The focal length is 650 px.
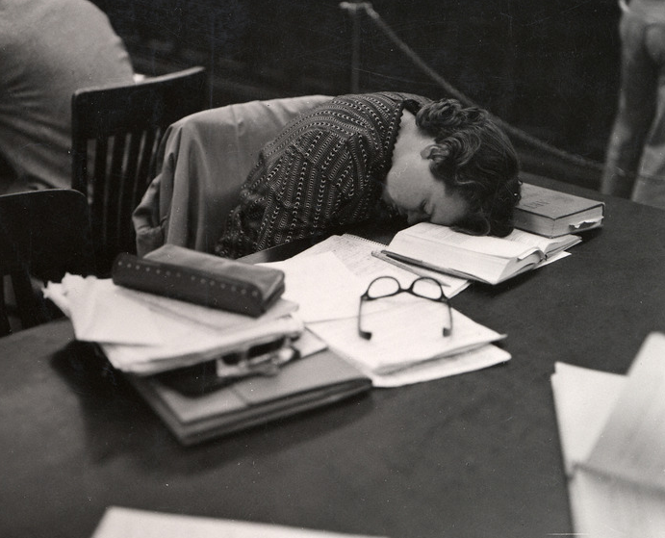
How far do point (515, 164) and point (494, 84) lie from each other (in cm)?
227

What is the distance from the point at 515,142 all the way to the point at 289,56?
4.76 feet

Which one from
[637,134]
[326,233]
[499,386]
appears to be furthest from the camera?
[637,134]

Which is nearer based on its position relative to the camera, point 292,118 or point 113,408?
point 113,408

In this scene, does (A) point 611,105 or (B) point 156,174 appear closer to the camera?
(B) point 156,174

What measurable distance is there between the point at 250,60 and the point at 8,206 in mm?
2551

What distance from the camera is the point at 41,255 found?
1118mm

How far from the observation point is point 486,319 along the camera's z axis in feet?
3.70

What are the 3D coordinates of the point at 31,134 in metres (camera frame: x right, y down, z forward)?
(-0.91, -0.41, 1.97)

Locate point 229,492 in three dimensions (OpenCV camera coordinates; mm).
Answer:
(-112, 243, 706)

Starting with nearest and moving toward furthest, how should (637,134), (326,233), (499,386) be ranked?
(499,386)
(326,233)
(637,134)

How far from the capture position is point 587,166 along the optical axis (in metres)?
3.71

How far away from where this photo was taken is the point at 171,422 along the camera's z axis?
759 mm

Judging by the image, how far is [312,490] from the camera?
2.37 feet

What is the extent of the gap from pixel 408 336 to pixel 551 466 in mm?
291

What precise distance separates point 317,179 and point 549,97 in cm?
265

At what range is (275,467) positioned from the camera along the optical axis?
746mm

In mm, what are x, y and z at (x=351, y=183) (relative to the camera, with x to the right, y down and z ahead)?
(45, -200, 1537)

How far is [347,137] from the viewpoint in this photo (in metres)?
1.55

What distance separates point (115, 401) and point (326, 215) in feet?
2.55

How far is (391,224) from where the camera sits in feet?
5.11

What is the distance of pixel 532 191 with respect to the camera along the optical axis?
1.69 metres

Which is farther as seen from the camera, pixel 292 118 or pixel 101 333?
pixel 292 118
